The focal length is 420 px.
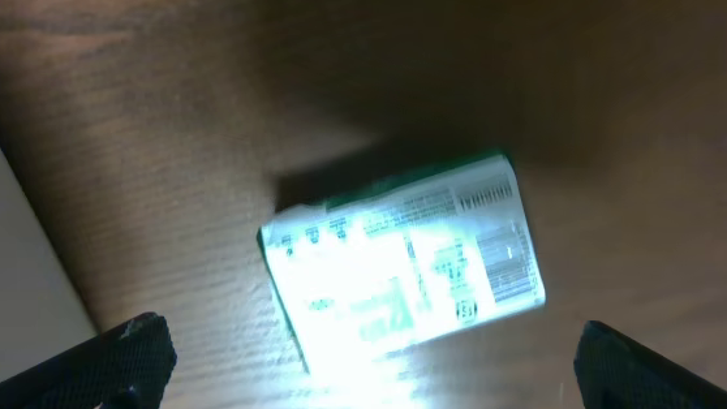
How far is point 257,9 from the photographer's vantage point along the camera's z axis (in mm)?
153

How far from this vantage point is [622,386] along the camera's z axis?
7.7 centimetres

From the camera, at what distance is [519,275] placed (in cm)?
14.0

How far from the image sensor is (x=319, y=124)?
0.525 feet

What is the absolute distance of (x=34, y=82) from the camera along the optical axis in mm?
157

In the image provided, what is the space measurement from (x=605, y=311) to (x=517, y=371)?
44 mm

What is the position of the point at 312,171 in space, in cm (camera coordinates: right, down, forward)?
(-2.0, -1.3, 16.3)

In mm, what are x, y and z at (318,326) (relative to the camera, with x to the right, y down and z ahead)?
(-15, 41, 143)

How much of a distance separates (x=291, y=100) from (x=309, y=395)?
0.121 meters

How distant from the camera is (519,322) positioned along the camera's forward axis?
174mm

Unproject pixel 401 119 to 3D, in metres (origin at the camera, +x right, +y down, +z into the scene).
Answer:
(0.015, -0.032, 0.160)

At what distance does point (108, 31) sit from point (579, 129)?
18.0 cm

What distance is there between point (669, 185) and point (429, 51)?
4.29 inches

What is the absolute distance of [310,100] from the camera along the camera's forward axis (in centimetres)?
15.8

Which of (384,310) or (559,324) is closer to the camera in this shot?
(384,310)

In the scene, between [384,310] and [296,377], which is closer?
[384,310]

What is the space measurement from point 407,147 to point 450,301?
5.9 centimetres

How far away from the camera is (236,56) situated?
0.510 ft

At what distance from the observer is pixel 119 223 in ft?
0.545

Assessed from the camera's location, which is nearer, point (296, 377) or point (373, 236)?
point (373, 236)

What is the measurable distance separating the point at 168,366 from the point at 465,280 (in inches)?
3.56
